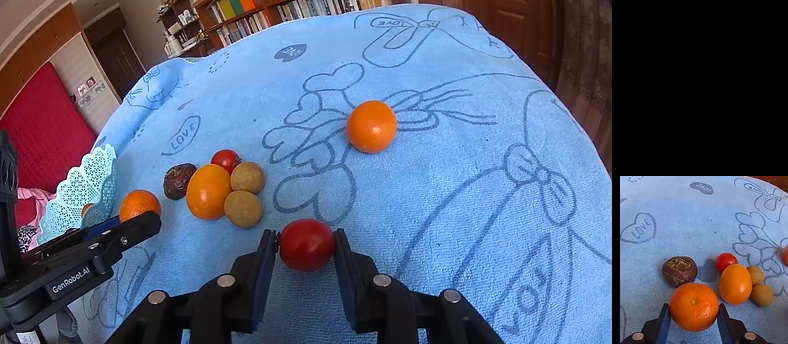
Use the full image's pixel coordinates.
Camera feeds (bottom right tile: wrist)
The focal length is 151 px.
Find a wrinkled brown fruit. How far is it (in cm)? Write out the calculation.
Position in the image: (679, 274)
Edges: (662, 276), (696, 264)
Span in the image = √((696 - 662)² + (276 - 264)²) = 36 px
Real span ≈ 4.0 cm
Depth = focal length · real span / span in the image = 151 · 4.0 / 36 = 16.8 cm
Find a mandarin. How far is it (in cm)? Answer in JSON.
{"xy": [693, 306], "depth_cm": 10.2}
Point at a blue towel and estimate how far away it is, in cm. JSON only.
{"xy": [670, 212], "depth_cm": 26.2}
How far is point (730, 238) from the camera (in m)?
0.238
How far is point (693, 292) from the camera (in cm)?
10.8
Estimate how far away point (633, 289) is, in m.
0.159
